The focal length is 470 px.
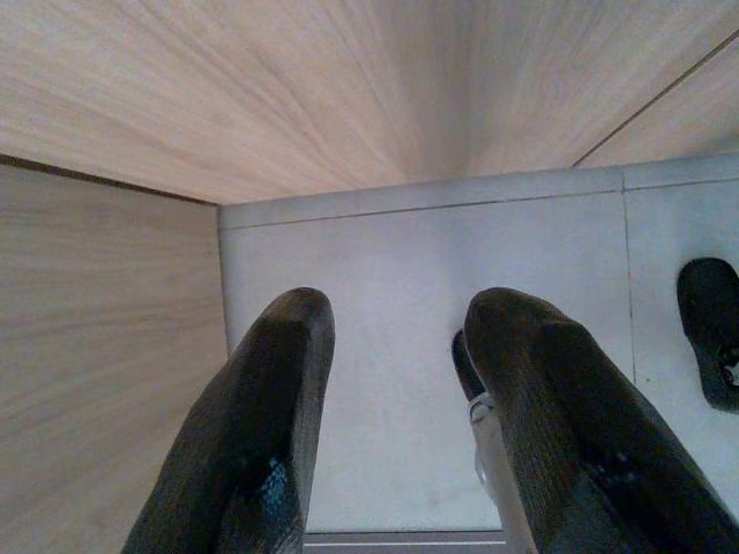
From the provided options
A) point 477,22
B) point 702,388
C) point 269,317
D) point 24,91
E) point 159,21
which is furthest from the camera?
point 702,388

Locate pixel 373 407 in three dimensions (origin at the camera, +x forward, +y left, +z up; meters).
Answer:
(0.716, 0.000, -0.200)

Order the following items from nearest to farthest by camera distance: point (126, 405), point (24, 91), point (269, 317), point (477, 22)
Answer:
point (269, 317) < point (477, 22) < point (24, 91) < point (126, 405)

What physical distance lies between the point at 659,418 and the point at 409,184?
63.4cm

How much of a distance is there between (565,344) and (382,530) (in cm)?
76.2

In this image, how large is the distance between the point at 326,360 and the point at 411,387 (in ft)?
2.077

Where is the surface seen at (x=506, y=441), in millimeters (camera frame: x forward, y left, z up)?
(84, -24, -29)

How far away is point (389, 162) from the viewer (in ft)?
1.676

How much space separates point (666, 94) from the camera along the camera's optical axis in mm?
337

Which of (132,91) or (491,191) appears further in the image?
(491,191)

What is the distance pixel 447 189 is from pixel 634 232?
26.1 centimetres

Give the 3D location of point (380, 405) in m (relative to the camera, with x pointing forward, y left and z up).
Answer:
(0.714, -0.010, -0.196)

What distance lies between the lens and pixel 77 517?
425 mm

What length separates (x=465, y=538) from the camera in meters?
0.706

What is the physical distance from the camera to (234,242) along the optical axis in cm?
73.4

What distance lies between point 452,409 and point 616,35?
0.558 metres

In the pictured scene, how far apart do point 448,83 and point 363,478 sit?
61.5 centimetres

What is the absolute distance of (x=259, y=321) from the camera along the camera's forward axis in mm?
81

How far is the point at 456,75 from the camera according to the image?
28.0 centimetres

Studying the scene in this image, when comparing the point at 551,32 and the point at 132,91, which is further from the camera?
the point at 132,91

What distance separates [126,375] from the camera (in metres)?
0.499

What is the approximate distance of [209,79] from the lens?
0.839 ft

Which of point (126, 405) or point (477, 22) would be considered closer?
point (477, 22)
